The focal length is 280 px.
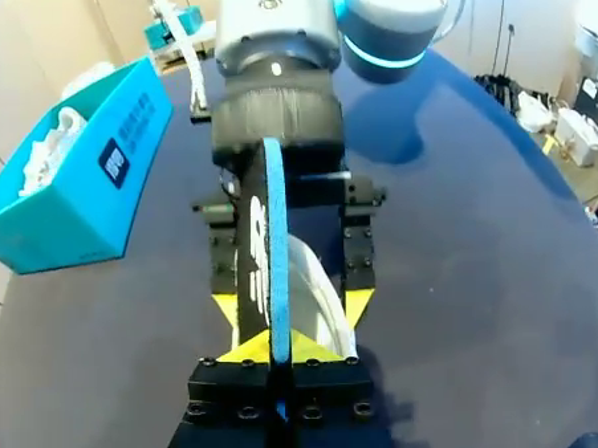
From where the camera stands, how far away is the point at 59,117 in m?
0.396

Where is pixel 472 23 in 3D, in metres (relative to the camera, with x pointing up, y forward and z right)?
(1.460, 1.358, 1.305)

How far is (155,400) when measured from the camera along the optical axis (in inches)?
7.83

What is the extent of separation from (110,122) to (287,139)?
328 millimetres

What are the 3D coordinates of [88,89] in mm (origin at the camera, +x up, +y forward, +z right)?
(293, 425, -448)

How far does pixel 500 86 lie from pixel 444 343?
223.8 centimetres

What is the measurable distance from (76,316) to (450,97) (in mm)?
673

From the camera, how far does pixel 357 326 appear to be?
0.226m

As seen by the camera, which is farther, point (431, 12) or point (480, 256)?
point (480, 256)

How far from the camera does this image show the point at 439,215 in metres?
0.280

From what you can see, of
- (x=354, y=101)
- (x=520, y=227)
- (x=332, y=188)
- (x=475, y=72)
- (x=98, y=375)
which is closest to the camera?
(x=332, y=188)

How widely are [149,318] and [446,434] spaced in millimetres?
302

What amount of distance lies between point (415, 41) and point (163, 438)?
0.426 m

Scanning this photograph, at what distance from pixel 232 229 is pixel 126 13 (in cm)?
251.2

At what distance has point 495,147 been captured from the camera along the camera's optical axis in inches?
12.99

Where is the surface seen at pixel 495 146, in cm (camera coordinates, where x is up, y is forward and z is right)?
(11.4, 33.2, 29.4)

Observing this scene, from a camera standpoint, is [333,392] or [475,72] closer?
[333,392]

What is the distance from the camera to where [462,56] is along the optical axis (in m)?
1.613

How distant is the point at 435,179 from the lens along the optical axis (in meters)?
0.309

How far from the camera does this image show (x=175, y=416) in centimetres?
19.0

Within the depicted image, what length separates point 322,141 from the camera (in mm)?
120

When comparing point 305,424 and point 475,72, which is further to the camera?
point 475,72

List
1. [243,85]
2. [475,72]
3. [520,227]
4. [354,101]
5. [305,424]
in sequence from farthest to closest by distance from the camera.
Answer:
1. [475,72]
2. [354,101]
3. [520,227]
4. [243,85]
5. [305,424]
